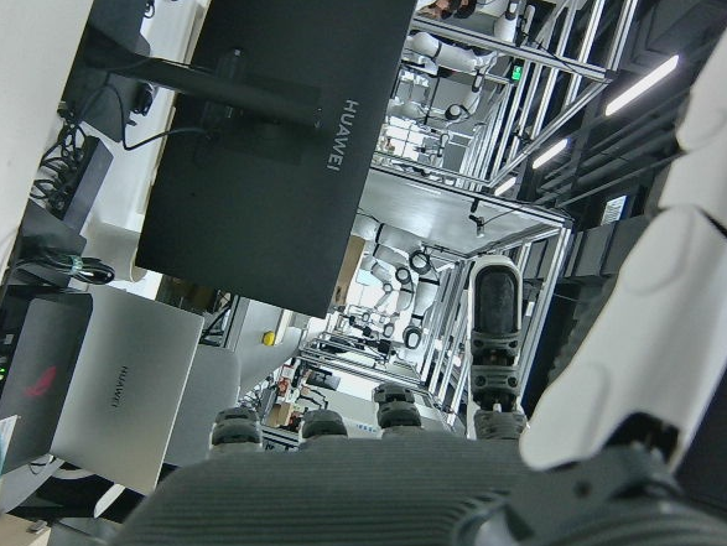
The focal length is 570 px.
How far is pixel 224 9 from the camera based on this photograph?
34.92 inches

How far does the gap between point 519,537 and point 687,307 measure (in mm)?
44

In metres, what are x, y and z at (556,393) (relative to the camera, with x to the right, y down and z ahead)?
(0.033, 0.021, 0.099)

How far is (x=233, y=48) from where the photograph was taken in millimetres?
870

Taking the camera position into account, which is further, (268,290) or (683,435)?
(268,290)

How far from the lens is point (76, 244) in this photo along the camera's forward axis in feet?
2.804

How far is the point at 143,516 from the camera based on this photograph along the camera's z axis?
10.0 centimetres

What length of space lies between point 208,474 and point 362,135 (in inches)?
29.98

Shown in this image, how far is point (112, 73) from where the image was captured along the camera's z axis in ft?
2.603

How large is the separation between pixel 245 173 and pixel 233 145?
0.159 feet

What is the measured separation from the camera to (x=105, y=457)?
95.2cm

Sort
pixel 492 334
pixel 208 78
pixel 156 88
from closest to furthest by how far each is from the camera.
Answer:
pixel 492 334, pixel 208 78, pixel 156 88

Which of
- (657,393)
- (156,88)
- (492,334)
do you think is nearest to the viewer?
(657,393)

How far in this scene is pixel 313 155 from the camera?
83.8 centimetres

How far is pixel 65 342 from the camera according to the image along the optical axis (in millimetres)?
847

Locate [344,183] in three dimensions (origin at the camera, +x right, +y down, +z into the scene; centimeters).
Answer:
(-2.7, -12.8, 82.9)

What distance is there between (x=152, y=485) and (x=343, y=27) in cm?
78.9

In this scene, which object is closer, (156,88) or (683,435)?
(683,435)

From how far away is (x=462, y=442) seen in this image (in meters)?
0.120

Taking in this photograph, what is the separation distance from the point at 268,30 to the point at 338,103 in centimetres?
16.4

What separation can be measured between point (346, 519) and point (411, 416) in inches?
4.34

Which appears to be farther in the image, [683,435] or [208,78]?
[208,78]

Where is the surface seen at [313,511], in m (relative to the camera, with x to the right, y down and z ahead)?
(-0.009, 0.041, 0.098)
